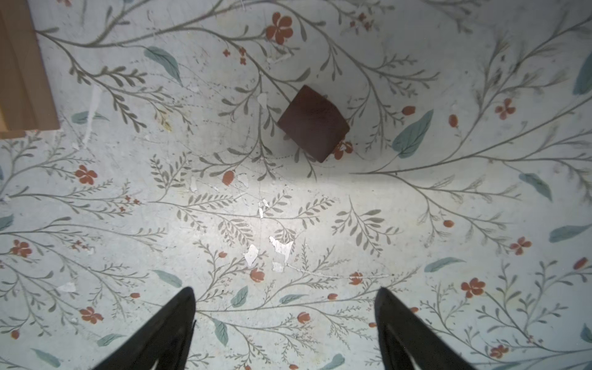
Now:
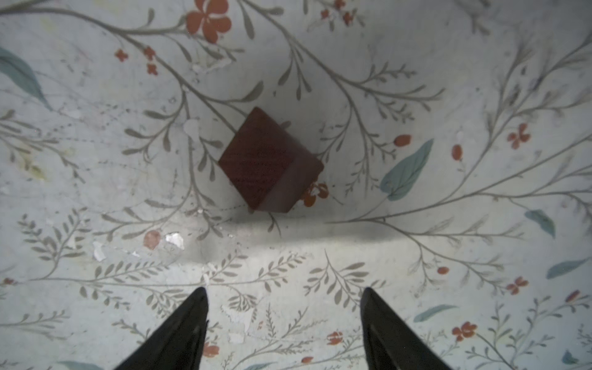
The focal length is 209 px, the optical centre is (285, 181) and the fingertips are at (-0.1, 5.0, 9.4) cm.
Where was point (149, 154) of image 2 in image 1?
[234, 116]
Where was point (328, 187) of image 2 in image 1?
[353, 144]
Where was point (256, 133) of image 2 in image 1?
[304, 102]
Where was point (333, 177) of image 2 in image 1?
[356, 137]
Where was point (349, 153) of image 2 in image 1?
[368, 119]
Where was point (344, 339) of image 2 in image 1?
[363, 280]
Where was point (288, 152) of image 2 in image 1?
[325, 117]
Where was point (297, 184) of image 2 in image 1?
[330, 141]
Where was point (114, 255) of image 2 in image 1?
[203, 188]
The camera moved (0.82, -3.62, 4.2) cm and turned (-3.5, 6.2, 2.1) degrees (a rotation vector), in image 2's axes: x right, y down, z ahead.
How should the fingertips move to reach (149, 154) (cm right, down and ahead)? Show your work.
Same point in image 1: (234, 116)
Lens distortion: small
Without the rotation = (234, 116) rotated by (3.5, -6.2, -2.1) degrees = (205, 102)
Parallax in x = 205 - 149 = 56 px
Pixels from centre = 205 - 285 = -80 px
Depth = (focal length * move right - pixels from centre * move ahead) / parallax = (209 * 0.82 - (-80) * 4.2) / 56 = (171.38 - (-336)) / 56 = 507.38 / 56 = 9.1 cm
Right of the camera = (x - centre x) * depth / focal length = (149 - 285) * 9.1 / 209 = -5.9 cm
Down from the camera = (y - centre y) * depth / focal length = (154 - 181) * 9.1 / 209 = -1.2 cm
From the fingertips = (right, down, depth) - fingertips = (-5.9, -1.2, 9.1) - (-0.1, 5.0, 9.4) = (-5.8, -6.2, -0.3) cm
Between the fingers? no
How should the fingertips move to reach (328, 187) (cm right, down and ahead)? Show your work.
Same point in image 1: (353, 144)
Lens distortion: small
Without the rotation = (353, 144) rotated by (3.5, -6.2, -2.1) degrees = (328, 130)
Parallax in y = 130 - 187 = -57 px
Pixels from centre = 130 - 181 = -51 px
Depth = (focal length * move down - pixels from centre * move ahead) / parallax = (209 * (-3.62) - (-51) * 4.2) / (-57) = (-756.58 - (-214.2)) / (-57) = -542.38 / (-57) = 9.5 cm
Right of the camera = (x - centre x) * depth / focal length = (328 - 285) * 9.5 / 209 = 2.0 cm
Down from the camera = (y - centre y) * depth / focal length = (187 - 181) * 9.5 / 209 = 0.3 cm
From the fingertips = (right, down, depth) - fingertips = (2.0, 0.3, 9.5) - (-0.1, 5.0, 9.4) = (2.1, -4.7, 0.1) cm
Between the fingers? no
